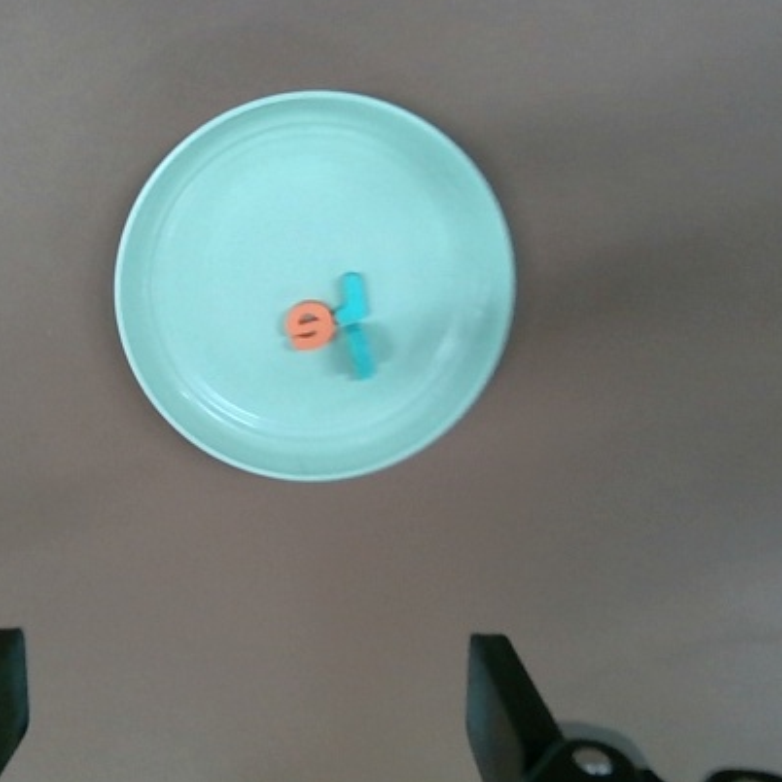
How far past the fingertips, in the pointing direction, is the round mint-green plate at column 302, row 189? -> 227 mm
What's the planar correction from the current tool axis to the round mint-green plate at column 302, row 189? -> right by 12 mm / up by 127 mm
